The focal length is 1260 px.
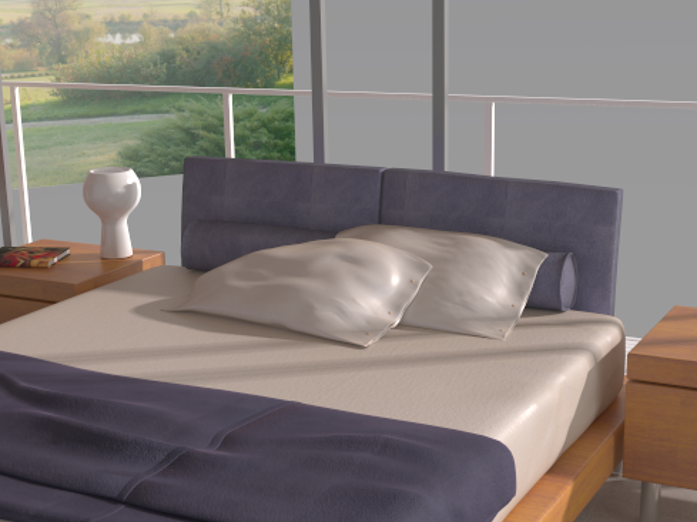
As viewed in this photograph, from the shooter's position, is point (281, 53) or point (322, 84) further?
point (281, 53)

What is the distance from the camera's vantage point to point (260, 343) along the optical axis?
3.78 m

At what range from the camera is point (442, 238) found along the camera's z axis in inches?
163

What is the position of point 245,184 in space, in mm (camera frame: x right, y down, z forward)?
(-381, -282, 4695)

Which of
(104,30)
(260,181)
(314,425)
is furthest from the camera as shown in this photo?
(104,30)

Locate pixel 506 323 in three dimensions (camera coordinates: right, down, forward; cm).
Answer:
(48, 19, 386)

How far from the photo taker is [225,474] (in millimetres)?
2733

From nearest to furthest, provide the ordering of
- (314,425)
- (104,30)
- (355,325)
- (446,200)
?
1. (314,425)
2. (355,325)
3. (446,200)
4. (104,30)

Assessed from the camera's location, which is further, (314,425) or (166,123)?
(166,123)

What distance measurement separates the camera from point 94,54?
23.4 m

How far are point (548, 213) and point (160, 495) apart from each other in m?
1.98

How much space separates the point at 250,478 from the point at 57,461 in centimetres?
45

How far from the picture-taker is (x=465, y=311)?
3.88 metres

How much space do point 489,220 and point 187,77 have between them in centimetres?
2048

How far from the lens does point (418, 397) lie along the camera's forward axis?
329 centimetres

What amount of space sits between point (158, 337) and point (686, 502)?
1729mm

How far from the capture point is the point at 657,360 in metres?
3.60

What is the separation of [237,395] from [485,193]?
1.37 metres

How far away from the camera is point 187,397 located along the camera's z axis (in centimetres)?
325

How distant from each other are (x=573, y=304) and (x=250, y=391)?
1.27 metres

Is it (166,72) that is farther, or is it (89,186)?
(166,72)

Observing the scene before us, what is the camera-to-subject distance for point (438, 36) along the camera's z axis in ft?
15.5

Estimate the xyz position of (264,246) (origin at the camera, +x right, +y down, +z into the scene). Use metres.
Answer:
(-0.30, -0.05, 4.46)
